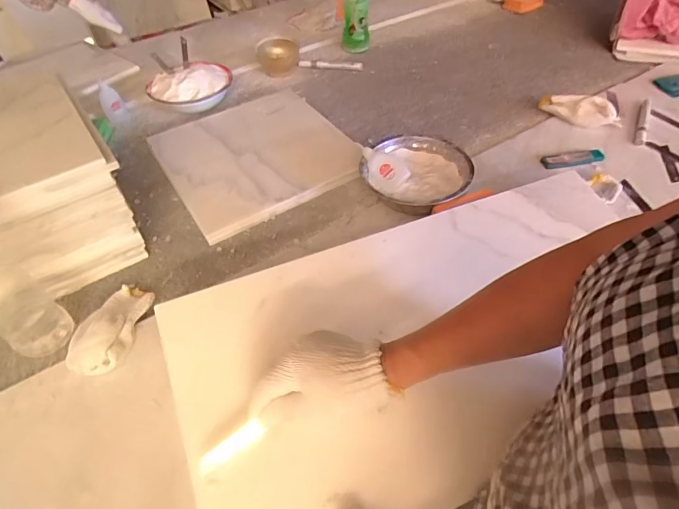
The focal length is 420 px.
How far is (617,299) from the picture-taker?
7.60 inches

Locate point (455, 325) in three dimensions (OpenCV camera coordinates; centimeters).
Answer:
(9.8, 6.1, 35.6)

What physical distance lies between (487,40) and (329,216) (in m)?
0.67

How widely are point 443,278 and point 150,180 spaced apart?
52.3 cm

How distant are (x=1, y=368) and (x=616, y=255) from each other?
0.63m

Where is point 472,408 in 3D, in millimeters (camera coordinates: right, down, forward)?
(130, 151, 411)

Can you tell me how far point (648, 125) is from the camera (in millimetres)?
724

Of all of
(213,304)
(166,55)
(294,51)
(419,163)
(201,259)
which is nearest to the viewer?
(213,304)

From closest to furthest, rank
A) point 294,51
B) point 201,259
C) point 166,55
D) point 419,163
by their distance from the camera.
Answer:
point 201,259 < point 419,163 < point 294,51 < point 166,55

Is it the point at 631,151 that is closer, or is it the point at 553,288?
the point at 553,288

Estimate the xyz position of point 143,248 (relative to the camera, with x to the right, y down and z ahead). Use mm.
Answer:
(-278, -8, 595)

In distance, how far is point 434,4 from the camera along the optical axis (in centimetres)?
113.8

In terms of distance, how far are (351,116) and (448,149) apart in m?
0.24

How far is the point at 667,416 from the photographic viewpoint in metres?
0.15

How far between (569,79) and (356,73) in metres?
0.45

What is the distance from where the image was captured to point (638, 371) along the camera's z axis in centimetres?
16.5

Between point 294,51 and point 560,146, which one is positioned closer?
point 560,146

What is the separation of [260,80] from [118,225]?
1.716ft

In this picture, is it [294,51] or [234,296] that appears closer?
[234,296]

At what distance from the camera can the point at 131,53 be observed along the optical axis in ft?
3.33

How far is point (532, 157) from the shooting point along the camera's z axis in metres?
0.70

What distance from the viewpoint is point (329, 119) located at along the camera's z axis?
2.679 feet

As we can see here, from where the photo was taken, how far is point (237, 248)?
0.61m
